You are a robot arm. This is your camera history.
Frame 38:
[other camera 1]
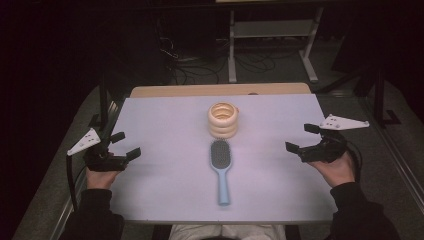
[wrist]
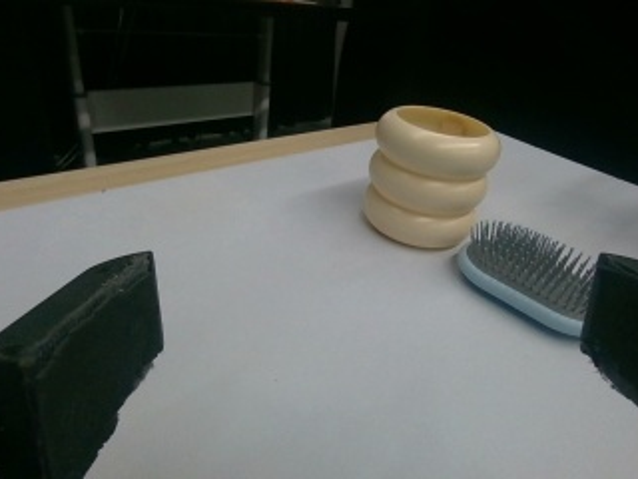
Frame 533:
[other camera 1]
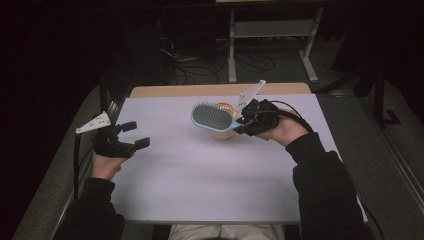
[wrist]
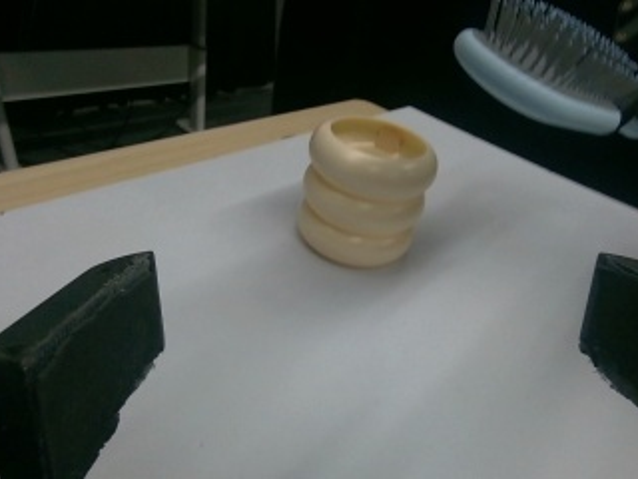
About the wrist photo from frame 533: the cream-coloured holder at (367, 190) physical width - 9.6 centimeters
